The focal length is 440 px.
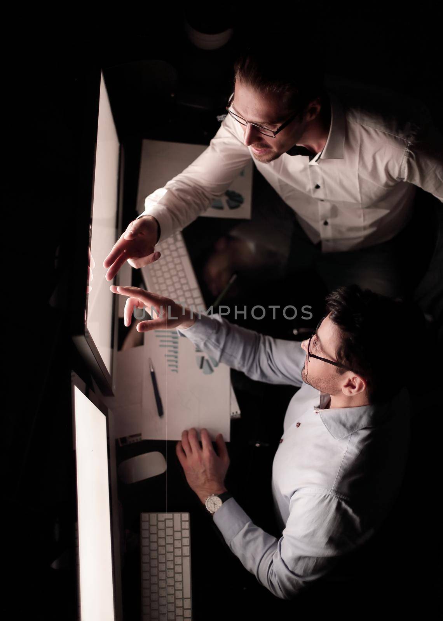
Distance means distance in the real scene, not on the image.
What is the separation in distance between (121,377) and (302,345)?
51 cm

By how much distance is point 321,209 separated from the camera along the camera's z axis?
1.34 meters

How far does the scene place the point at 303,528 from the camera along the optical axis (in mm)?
949

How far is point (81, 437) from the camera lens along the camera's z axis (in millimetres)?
875

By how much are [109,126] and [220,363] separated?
0.71 meters

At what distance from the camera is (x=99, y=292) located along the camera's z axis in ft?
3.14

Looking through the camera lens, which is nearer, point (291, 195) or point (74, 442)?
point (74, 442)

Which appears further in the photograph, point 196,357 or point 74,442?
point 196,357

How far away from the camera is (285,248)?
1.45 m

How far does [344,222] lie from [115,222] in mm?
690

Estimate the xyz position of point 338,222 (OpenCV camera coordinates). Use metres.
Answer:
(0.36, -0.27, 1.37)

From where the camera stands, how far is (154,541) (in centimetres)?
109

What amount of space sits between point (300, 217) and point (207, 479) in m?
0.87

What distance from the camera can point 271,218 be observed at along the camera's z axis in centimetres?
145

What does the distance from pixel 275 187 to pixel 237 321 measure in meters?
0.44

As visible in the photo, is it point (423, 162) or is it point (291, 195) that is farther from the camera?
point (291, 195)

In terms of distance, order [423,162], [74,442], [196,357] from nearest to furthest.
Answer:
[74,442]
[423,162]
[196,357]

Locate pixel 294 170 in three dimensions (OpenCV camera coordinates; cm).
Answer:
(21, -40, 126)

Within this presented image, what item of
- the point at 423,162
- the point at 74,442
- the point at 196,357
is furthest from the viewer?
the point at 196,357

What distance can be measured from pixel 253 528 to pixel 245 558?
67 mm

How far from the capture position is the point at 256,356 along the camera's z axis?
1.24 meters

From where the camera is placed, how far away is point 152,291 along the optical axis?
1.30 m

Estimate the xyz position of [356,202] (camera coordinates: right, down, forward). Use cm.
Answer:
(39, -31, 126)
